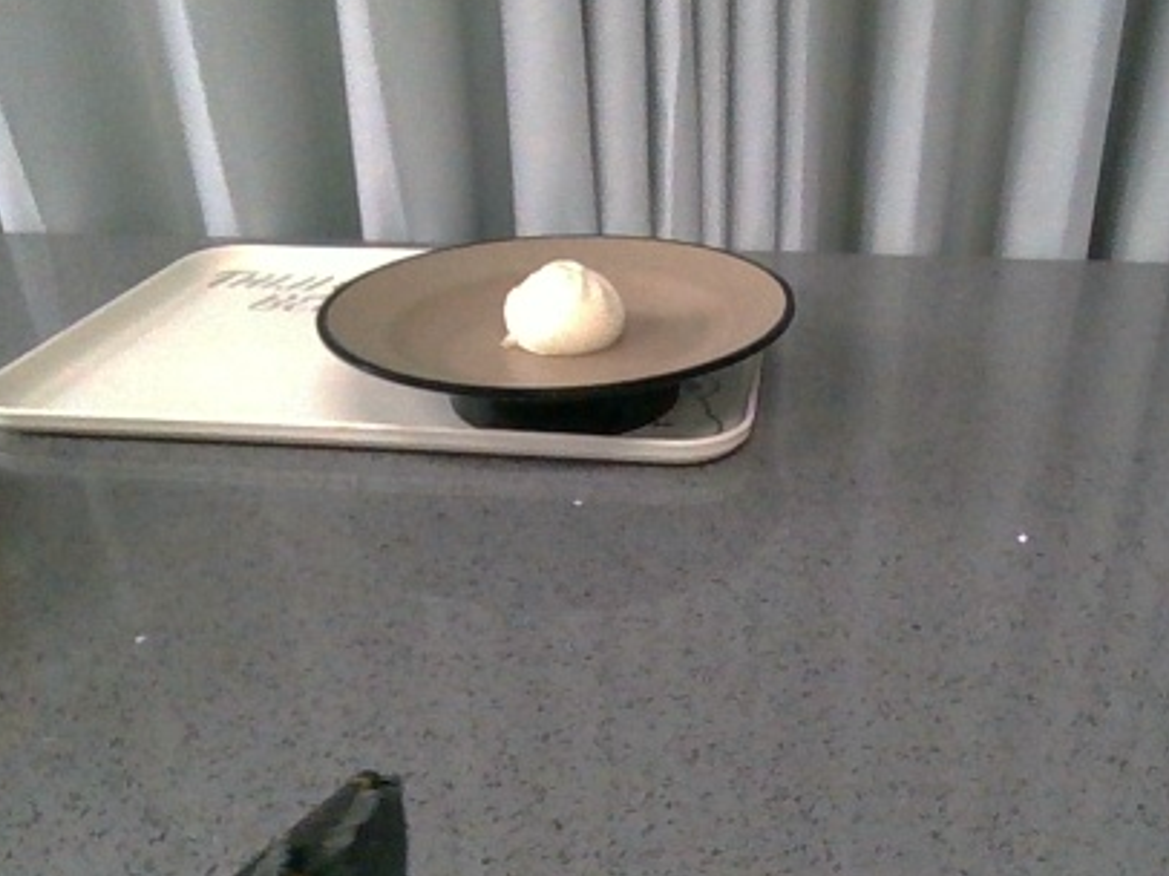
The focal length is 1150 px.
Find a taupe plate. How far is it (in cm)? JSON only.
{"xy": [418, 321], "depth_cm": 57.4}
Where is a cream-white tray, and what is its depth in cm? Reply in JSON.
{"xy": [208, 350], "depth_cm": 63.0}
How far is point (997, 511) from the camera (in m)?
0.48
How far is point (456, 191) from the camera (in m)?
0.81
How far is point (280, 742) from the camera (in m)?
0.35
